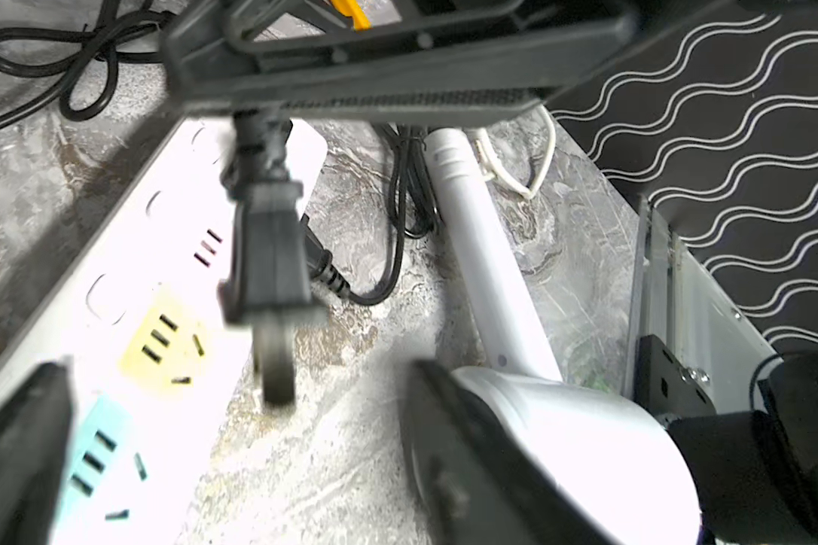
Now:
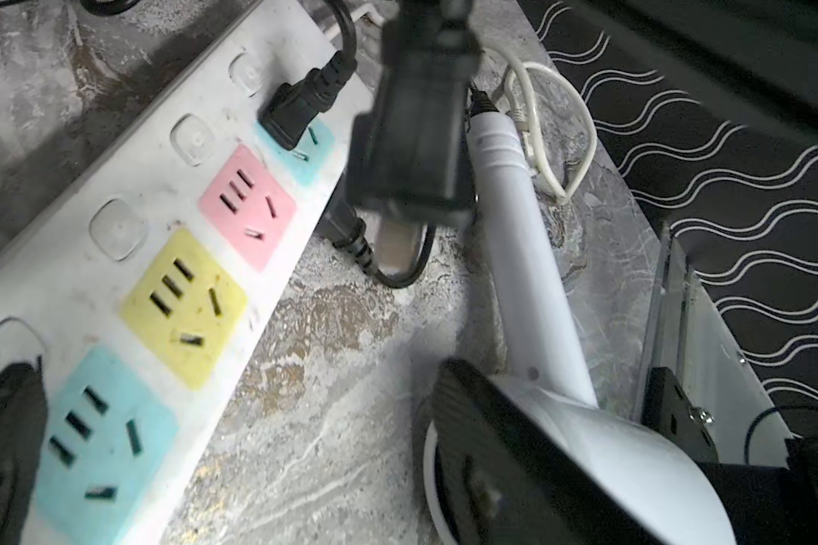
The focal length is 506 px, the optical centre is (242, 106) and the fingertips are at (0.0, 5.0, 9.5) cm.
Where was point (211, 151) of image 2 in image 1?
[182, 218]
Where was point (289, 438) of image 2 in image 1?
[285, 452]
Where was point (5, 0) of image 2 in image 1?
out of view
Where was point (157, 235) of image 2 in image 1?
[143, 296]
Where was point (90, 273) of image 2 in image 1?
[91, 337]
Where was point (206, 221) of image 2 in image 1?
[184, 278]
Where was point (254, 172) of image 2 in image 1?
[222, 229]
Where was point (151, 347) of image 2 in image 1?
[147, 391]
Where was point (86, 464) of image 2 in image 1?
[102, 493]
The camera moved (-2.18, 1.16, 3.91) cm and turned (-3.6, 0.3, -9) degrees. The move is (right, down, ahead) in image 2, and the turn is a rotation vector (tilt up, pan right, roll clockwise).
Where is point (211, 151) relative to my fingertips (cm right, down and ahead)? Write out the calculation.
In image 1: (182, 218)
Lens distortion: small
Corrected for the turn = (182, 218) rotated by (3.6, -0.3, 9) degrees = (166, 174)
Disparity in x = 166 - 211 = -45 px
Pixels from centre = 166 - 242 = -76 px
Depth = (focal length * move right - pixels from centre * move ahead) / disparity = (506 * (-2.18) - (-76) * 3.91) / (-45) = (-1103.08 - (-297.16)) / (-45) = -805.92 / (-45) = 17.9 cm
Right of the camera = (x - centre x) * depth / focal length = (211 - 242) * 17.9 / 506 = -1.1 cm
Down from the camera = (y - centre y) * depth / focal length = (151 - 106) * 17.9 / 506 = 1.6 cm
From the fingertips = (right, down, depth) - fingertips = (-1.1, 1.6, 17.9) - (0.0, 5.0, 9.5) = (-1.1, -3.4, 8.4) cm
If I closed now, would that point be between the fingertips? no
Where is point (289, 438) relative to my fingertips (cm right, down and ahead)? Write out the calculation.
In image 1: (285, 452)
Lens distortion: small
Corrected for the turn = (285, 452) rotated by (3.6, -0.3, 9) degrees = (231, 409)
Disparity in x = 231 - 289 = -58 px
Pixels from centre = 231 - 242 = -11 px
Depth = (focal length * move right - pixels from centre * move ahead) / disparity = (506 * (-2.18) - (-11) * 3.91) / (-58) = (-1103.08 - (-43.01)) / (-58) = -1060.07 / (-58) = 18.3 cm
Right of the camera ~ 1.7 cm
Down from the camera ~ 11.3 cm
From the fingertips = (right, down, depth) - fingertips = (1.7, 11.3, 18.3) - (0.0, 5.0, 9.5) = (1.7, 6.3, 8.8) cm
If I closed now, would that point be between the fingertips? no
